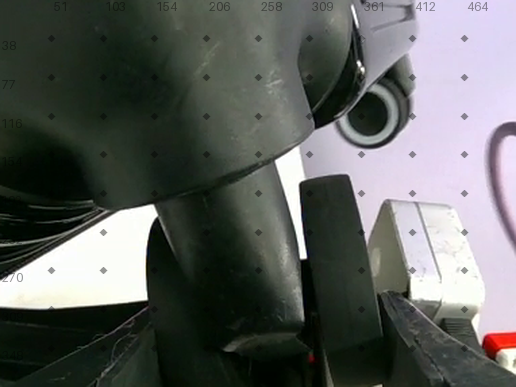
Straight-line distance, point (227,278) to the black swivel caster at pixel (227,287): 0.002 metres.
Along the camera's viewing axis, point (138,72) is 0.092 metres out.
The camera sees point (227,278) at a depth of 0.108 metres.
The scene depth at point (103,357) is 0.089 metres.
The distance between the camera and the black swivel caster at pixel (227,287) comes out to 0.108 metres.
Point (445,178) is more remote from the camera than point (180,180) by 0.632 metres.
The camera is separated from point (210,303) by 0.110 metres.
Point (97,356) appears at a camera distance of 0.090 metres.
